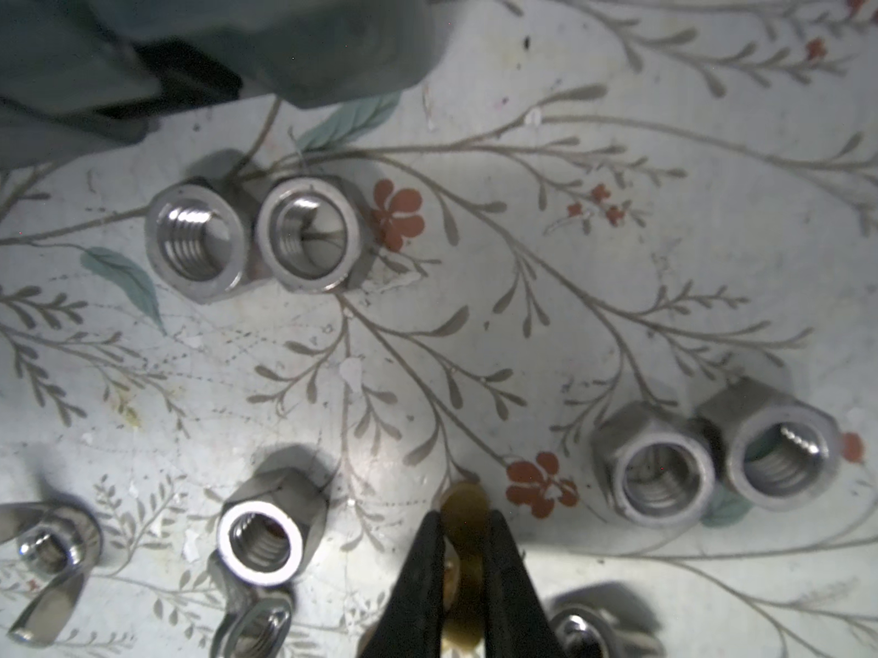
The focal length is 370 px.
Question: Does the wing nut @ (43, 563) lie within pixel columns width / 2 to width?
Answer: no

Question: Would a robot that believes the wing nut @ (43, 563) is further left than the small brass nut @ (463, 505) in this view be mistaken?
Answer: no

